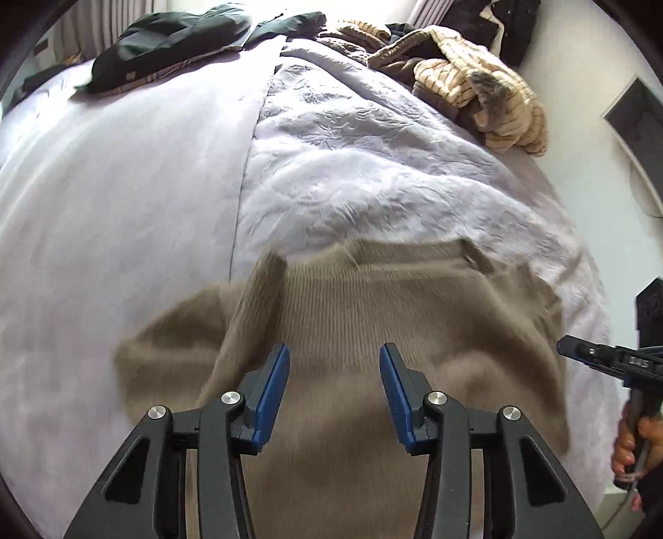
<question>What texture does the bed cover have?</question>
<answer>It has a raised, quilted floral-like pattern on part of it.</answer>
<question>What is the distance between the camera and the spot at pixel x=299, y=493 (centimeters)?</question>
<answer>Roughly 14cm.</answer>
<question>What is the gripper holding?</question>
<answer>The gripper's jaws are open and not holding anything.</answer>
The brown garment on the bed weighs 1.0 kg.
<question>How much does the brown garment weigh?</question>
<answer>The brown garment weighs 1.0 kg.</answer>
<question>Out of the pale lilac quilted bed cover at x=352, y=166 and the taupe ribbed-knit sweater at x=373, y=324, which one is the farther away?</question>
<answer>The pale lilac quilted bed cover.</answer>
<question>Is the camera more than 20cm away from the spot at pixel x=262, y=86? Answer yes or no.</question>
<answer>Yes.</answer>
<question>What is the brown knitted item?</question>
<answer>A sweater</answer>
